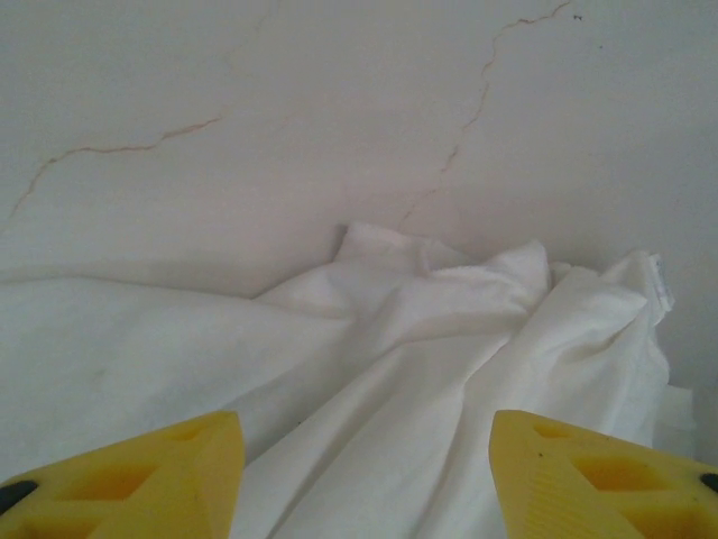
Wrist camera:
**Question:** Does the spot at pixel (x=168, y=402) sit beyond the 19 inches mark from the camera? Reply YES or NO.
**Answer:** NO.

**Question:** depth of the spot at pixel (x=156, y=352)
**Answer:** Roughly 7.4 inches.

**Question:** What's the depth to the spot at pixel (x=653, y=64)?
**Answer:** Roughly 11.6 inches.

